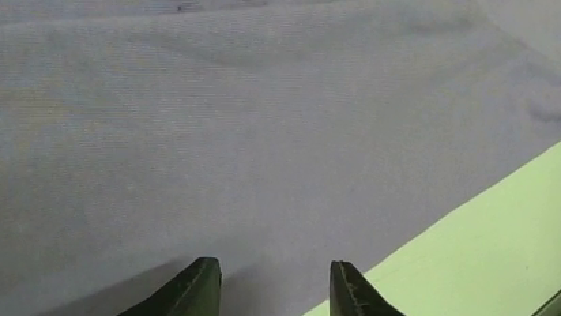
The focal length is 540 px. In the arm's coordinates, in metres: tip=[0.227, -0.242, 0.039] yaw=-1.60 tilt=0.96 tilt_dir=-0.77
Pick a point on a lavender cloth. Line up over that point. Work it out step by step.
Lavender cloth: at (64, 149)
Spot straight below the gripper: (217, 251)
Error right in the picture ~ -0.044 m
Error up in the picture ~ 0.036 m
Picture right, in the arm's axes = (cos(yaw), sin(yaw)) = (cos(-1.60), sin(-1.60)) = (-0.029, -1.000)
Picture up, in the arm's axes = (-sin(yaw), cos(yaw)) = (1.000, -0.029)
Move = error right * picture right + error up * picture up = -0.044 * (-0.029, -1.000) + 0.036 * (1.000, -0.029) = (0.037, 0.043) m
Goal = tip + move = (0.227, -0.242) + (0.037, 0.043) = (0.264, -0.199) m
Distance to move = sqrt(0.037**2 + 0.043**2) = 0.057 m
Lined up before moving (within 0.02 m)? 0.057 >= 0.02, so no
